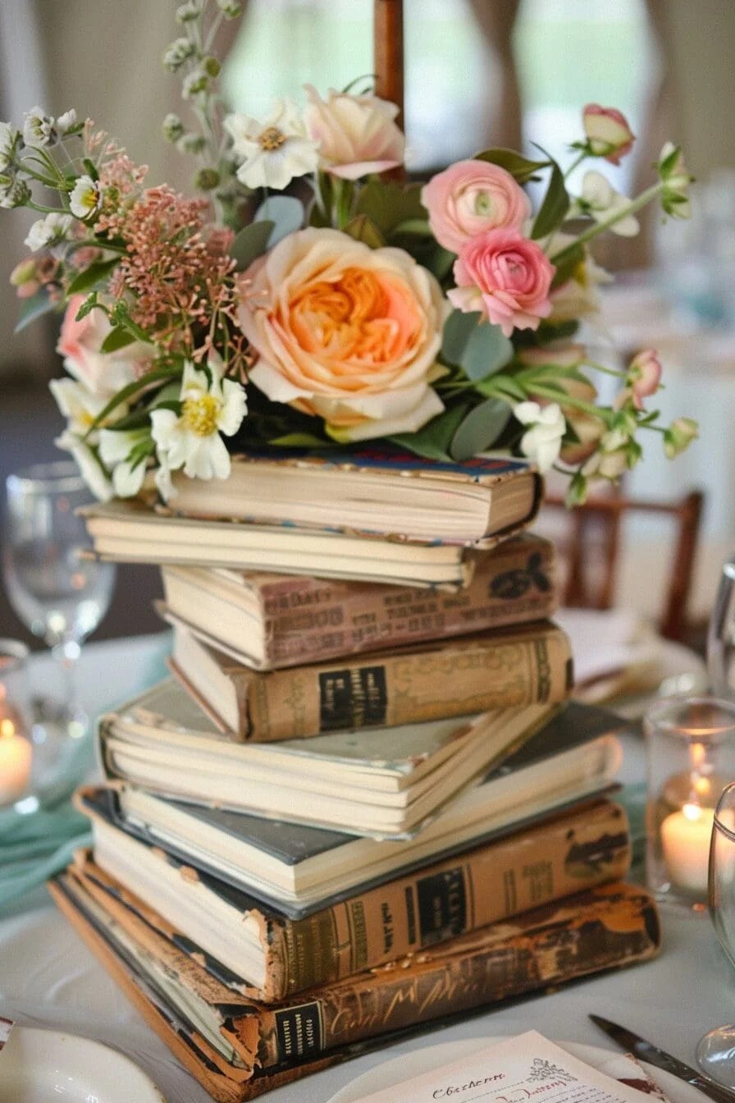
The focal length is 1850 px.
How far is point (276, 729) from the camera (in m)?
0.952
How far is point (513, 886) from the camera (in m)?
0.980
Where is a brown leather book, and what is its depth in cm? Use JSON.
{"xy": [378, 684], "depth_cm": 96.9}
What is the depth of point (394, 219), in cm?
99.3
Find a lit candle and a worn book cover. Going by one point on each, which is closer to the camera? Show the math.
Lit candle: at (687, 847), depth ~ 102.9 cm
Worn book cover: at (359, 914), depth ~ 92.5 cm
Depths: 92.5 < 102.9
Closer: worn book cover
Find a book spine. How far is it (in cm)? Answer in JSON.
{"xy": [459, 975], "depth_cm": 93.7}
